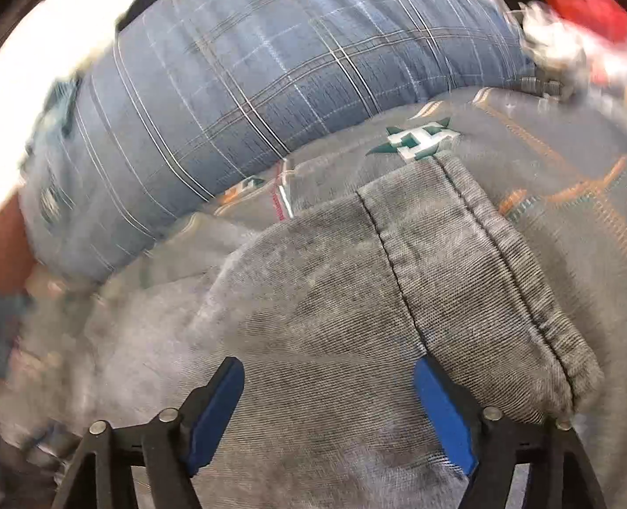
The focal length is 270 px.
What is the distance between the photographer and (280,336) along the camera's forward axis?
0.134m

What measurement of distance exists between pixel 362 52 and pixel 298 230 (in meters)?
0.311

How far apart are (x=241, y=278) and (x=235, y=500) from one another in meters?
0.131

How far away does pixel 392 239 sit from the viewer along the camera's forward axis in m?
0.132

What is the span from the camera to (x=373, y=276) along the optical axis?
125 mm

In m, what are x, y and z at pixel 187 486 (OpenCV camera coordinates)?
(-0.029, 0.049, 0.038)

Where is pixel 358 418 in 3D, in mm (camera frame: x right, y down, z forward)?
(18, 66, 95)

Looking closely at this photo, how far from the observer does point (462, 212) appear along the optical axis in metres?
0.119

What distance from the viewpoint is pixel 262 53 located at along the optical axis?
291 mm

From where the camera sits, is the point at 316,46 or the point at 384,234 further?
the point at 316,46

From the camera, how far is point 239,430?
11.2 centimetres

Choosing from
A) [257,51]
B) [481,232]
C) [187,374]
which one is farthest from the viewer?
[257,51]

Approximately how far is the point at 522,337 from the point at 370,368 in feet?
0.216

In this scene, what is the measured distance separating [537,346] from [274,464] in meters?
0.125

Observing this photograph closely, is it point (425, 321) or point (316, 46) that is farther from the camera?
point (316, 46)

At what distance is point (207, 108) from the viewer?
0.326 meters

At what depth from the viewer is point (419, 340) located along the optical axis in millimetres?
101

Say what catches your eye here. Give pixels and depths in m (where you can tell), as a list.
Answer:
- grey jeans (349, 294): 0.126 m
- blue plaid pillow (252, 87): 0.315 m
- patterned grey bedsheet (587, 188)
